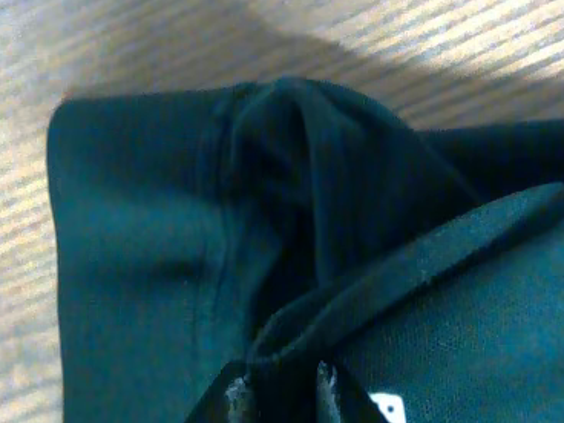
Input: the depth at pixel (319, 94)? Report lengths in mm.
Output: 155
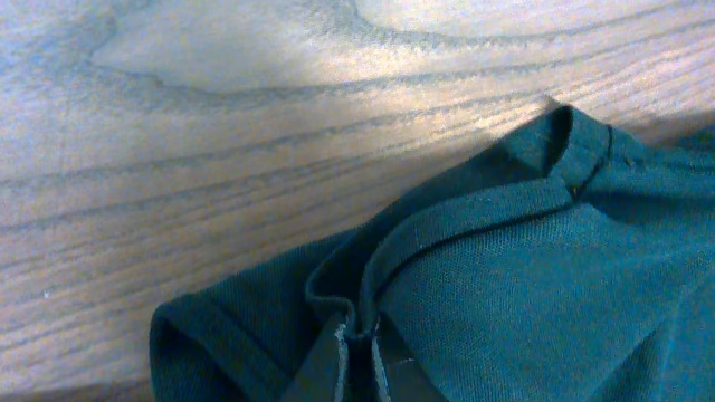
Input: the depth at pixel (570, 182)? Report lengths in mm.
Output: 135
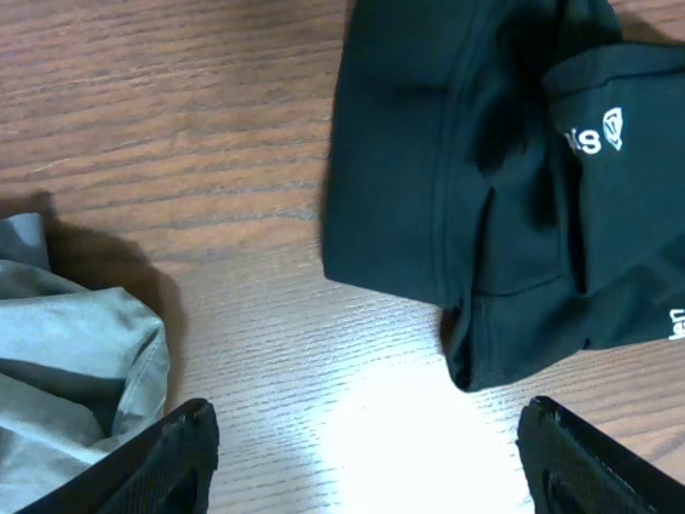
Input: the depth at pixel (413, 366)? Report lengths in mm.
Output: 272
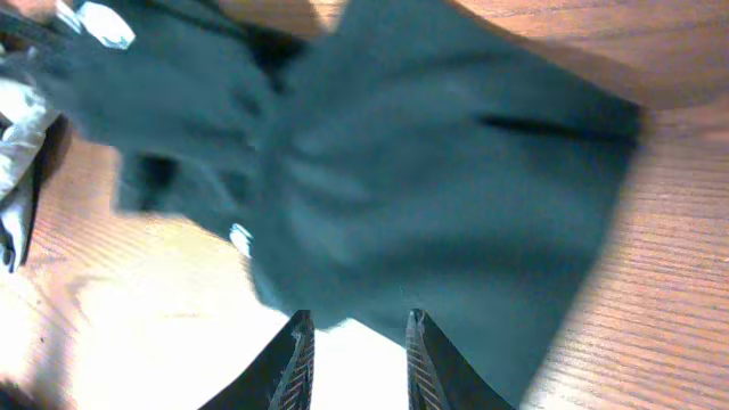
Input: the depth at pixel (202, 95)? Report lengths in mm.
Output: 287
